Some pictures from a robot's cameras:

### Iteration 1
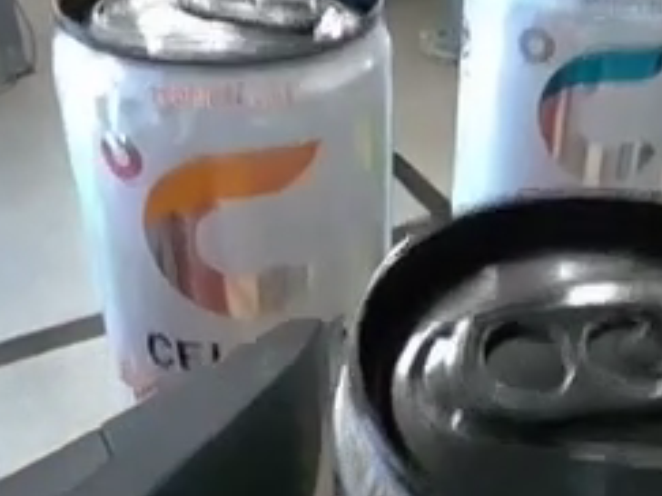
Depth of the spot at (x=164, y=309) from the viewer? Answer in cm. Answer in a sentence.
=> The camera's distance to the spot at (x=164, y=309) comes out to 16.3 centimetres.

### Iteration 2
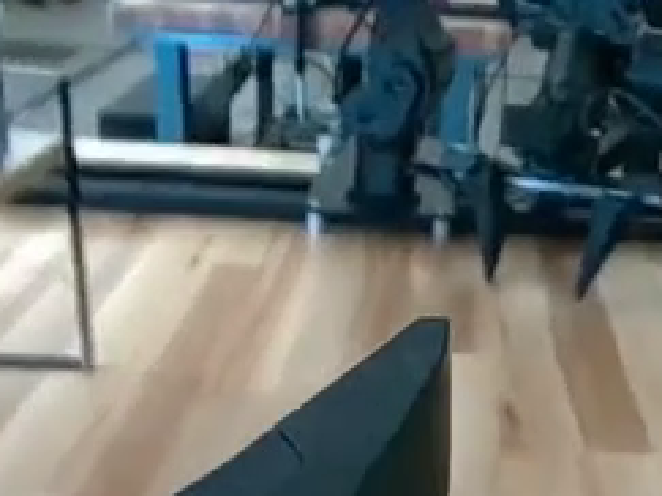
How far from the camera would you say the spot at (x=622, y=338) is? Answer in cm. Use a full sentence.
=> Looking through the camera, the spot at (x=622, y=338) is about 60.2 centimetres away.
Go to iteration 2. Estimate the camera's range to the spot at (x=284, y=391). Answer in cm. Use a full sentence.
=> In camera coordinates, the spot at (x=284, y=391) has a depth of 55.8 centimetres.
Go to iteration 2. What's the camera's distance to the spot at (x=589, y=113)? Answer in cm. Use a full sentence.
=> The estimated depth of the spot at (x=589, y=113) from the camera is 66.7 centimetres.
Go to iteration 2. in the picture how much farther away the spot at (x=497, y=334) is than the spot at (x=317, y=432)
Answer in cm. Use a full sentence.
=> From the camera, the spot at (x=497, y=334) is more distant than the spot at (x=317, y=432) by 53.7 centimetres.
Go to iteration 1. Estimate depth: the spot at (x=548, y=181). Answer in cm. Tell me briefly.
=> The spot at (x=548, y=181) sits 19.2 centimetres from the camera.
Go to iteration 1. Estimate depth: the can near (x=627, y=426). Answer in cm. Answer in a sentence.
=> The camera's distance to the can near (x=627, y=426) comes out to 8.2 centimetres.
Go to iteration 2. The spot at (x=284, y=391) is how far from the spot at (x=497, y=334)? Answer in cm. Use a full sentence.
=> Between the spot at (x=497, y=334) and the spot at (x=284, y=391), the distance is 15.5 centimetres.
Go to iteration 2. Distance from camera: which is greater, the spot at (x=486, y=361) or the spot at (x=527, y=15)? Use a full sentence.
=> When the spot at (x=486, y=361) and the spot at (x=527, y=15) are compared by camera distance, the farther is the spot at (x=527, y=15).
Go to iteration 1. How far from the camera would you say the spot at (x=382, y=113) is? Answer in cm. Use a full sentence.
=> The estimated depth of the spot at (x=382, y=113) from the camera is 15.5 centimetres.
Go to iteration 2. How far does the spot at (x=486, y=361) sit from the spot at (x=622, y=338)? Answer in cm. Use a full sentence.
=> The spot at (x=486, y=361) lies at a distance from the spot at (x=622, y=338) of about 10.4 centimetres.
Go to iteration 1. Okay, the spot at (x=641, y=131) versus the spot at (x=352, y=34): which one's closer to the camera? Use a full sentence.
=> Of the spot at (x=641, y=131) and the spot at (x=352, y=34), nearest the camera position is the spot at (x=352, y=34).
